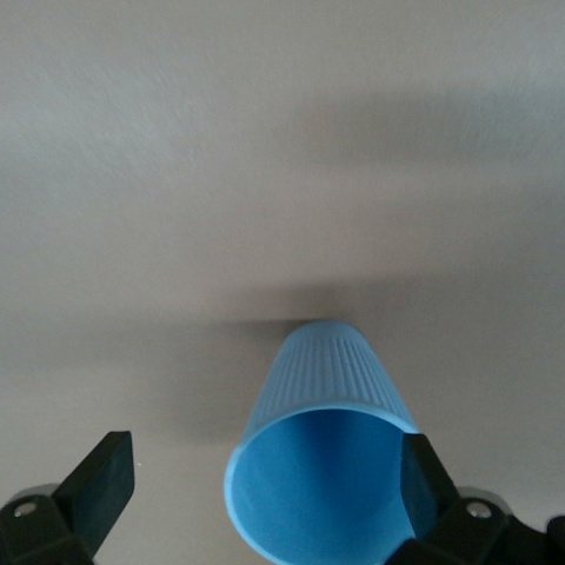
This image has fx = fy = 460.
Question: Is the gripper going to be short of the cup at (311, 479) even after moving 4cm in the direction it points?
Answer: Yes.

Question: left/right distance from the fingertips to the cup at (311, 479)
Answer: Looks like 1.8cm to the right.

